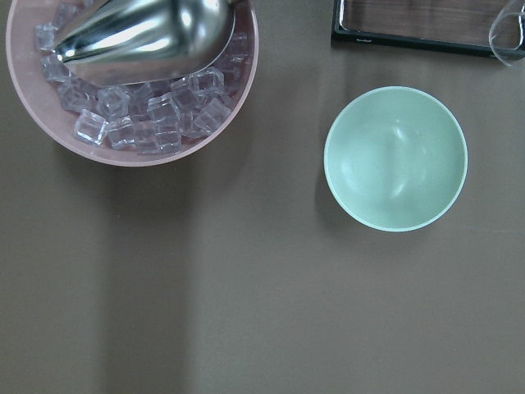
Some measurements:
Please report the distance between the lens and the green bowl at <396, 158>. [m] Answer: The camera is 0.402m from the green bowl at <396, 158>.
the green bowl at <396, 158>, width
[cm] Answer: Somewhere near 13.7cm.
